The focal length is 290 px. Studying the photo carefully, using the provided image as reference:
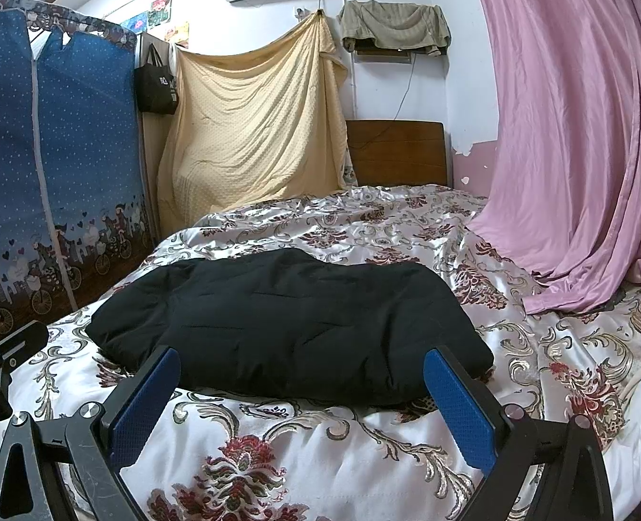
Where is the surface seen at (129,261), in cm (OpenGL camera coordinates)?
(-93.0, -0.1, -121.6)

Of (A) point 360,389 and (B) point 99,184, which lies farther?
(B) point 99,184

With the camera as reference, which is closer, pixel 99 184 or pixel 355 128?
pixel 99 184

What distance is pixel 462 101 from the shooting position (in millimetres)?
1588

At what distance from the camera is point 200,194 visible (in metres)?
1.515

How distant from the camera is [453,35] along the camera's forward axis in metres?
1.428

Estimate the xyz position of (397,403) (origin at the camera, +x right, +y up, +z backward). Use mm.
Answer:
(87, -155, -285)

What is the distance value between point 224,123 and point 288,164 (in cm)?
53.6

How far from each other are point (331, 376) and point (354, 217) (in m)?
0.948

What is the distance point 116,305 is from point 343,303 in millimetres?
326

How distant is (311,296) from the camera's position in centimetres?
37.1

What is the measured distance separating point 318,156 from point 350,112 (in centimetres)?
48.9

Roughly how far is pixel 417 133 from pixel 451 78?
1.740 feet

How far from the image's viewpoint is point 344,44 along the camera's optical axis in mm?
1668

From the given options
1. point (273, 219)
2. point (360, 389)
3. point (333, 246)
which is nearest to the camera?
point (360, 389)

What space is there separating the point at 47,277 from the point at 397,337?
1.139 meters

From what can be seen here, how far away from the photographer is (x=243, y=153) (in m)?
1.603

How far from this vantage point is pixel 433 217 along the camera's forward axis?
1183 millimetres

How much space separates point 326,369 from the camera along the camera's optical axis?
0.945 ft

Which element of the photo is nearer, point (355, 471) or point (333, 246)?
point (355, 471)

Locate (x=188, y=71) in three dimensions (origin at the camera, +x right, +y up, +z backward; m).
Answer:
(-0.888, 1.327, -1.566)

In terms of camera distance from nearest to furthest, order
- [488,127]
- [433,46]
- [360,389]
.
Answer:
1. [360,389]
2. [488,127]
3. [433,46]

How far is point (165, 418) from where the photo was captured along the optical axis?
8.12 inches
